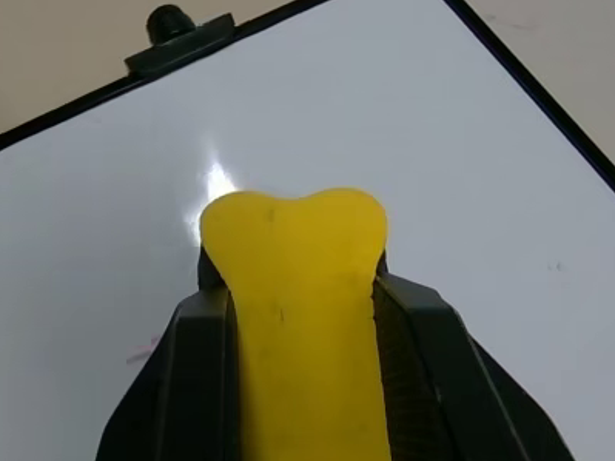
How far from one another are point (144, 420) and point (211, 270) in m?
0.039

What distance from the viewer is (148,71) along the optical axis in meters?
0.146

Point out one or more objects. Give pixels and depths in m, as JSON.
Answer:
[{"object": "eraser", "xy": [304, 372], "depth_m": 0.090}]

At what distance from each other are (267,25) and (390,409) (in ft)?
0.346

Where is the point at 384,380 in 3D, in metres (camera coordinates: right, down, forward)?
(0.011, 0.022, 0.091)

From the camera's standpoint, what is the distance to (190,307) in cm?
9.1

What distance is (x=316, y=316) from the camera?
96 mm

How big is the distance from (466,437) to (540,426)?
1.1 centimetres

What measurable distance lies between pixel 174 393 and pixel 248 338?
2.5cm

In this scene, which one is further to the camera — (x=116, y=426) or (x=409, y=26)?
(x=409, y=26)

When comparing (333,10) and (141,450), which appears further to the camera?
(333,10)

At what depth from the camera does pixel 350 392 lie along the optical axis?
8.9cm

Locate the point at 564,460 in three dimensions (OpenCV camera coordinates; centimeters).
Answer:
(2.7, 2.5, 6.7)

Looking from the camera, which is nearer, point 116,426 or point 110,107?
point 116,426

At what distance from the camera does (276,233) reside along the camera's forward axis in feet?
0.349

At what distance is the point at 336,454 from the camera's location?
0.276 ft

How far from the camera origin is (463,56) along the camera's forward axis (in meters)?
0.154

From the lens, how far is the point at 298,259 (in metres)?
0.103
